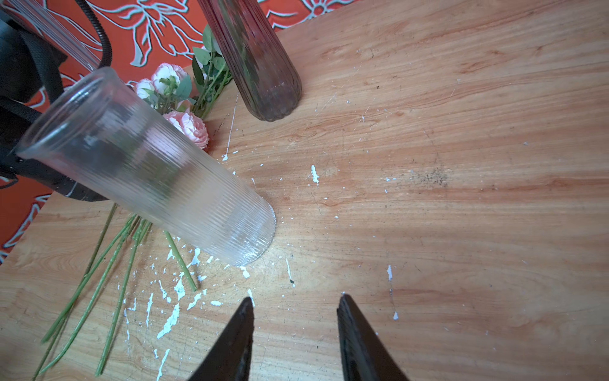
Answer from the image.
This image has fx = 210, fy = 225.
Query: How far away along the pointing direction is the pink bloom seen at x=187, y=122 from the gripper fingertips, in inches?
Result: about 12.1 inches
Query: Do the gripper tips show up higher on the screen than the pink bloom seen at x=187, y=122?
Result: no
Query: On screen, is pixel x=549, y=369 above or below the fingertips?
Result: below
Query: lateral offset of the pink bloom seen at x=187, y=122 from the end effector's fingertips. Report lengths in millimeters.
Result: 181 millimeters to the left
